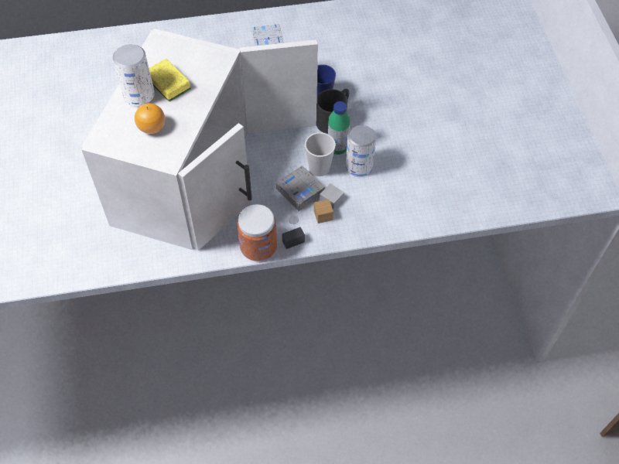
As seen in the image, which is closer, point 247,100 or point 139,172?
point 139,172

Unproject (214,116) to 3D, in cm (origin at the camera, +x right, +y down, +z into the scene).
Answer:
(-23.4, -28.6, 202.4)

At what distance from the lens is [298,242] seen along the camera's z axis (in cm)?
187.1

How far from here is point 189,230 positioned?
1.807 metres

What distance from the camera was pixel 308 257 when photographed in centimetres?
187.0

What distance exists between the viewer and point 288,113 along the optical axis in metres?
2.009

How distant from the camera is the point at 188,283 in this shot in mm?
2842

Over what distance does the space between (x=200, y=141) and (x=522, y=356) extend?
1345 mm

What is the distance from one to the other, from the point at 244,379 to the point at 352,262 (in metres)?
0.570

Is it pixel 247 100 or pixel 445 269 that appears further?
pixel 445 269

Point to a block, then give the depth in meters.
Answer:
(332, 195), 1.925 meters

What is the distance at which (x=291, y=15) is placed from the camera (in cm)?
228.2

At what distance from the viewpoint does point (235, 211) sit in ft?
6.230

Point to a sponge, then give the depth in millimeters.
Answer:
(169,80), 1729 millimeters

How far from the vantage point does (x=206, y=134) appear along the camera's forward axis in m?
2.037

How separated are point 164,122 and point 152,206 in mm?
198

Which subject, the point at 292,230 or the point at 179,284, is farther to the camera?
the point at 179,284

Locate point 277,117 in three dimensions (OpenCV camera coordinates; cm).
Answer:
(-7.9, -28.1, 201.7)

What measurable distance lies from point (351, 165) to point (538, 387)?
1.152m
